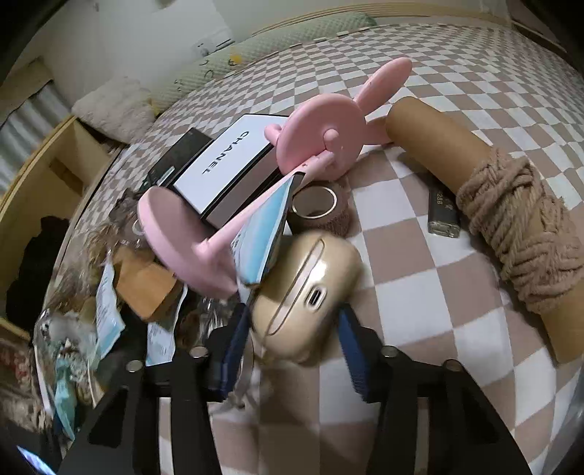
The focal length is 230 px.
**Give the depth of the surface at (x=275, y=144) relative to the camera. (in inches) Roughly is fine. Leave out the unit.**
5

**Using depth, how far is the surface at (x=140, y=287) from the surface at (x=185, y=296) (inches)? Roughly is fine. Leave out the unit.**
2

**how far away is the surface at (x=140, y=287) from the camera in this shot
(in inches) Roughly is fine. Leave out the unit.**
6

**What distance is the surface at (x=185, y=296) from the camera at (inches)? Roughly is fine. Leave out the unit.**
6

